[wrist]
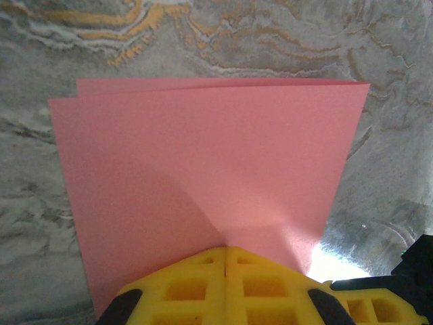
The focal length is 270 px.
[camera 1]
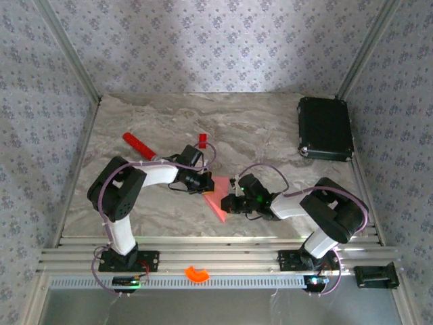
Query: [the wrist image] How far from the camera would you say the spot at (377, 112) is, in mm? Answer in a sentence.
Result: The camera sees the spot at (377, 112) at a depth of 134 millimeters.
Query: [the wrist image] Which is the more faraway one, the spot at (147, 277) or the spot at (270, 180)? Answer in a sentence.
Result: Out of the spot at (147, 277) and the spot at (270, 180), the one further from the camera is the spot at (270, 180).
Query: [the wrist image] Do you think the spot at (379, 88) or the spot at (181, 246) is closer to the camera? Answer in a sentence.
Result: Comparing the spot at (379, 88) with the spot at (181, 246), the nearer to the camera is the spot at (181, 246).
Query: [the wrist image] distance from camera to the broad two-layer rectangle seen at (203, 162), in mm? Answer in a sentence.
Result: The camera is separated from the broad two-layer rectangle seen at (203, 162) by 73 millimeters.
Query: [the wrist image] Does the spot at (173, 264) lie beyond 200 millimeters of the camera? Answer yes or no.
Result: no
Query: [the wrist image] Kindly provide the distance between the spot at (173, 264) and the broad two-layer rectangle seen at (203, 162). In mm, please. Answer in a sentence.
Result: The distance from the spot at (173, 264) to the broad two-layer rectangle seen at (203, 162) is 31 millimeters.
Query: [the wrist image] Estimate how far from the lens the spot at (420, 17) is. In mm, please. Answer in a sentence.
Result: Measured from the camera, the spot at (420, 17) is 129 millimeters away.
